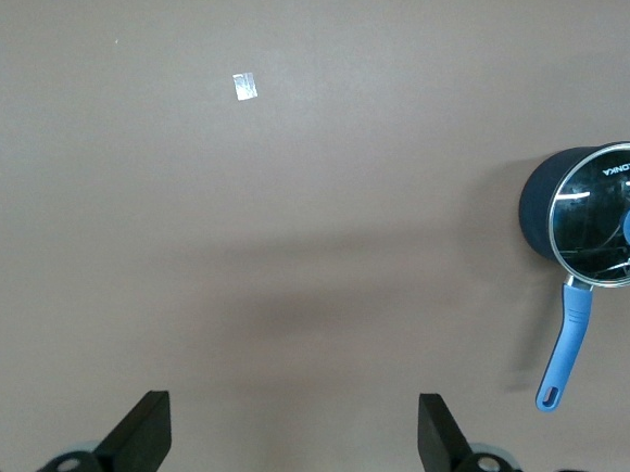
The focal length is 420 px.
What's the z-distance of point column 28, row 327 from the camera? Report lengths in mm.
Looks like 590 millimeters.
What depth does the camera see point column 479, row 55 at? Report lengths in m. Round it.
I'd estimate 0.53 meters.
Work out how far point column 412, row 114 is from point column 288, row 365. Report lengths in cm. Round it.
Approximately 39 centimeters.
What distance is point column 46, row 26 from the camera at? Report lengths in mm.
Depth: 514 millimeters.
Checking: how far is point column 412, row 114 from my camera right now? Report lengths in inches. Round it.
Roughly 21 inches.
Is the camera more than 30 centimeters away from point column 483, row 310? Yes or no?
Yes
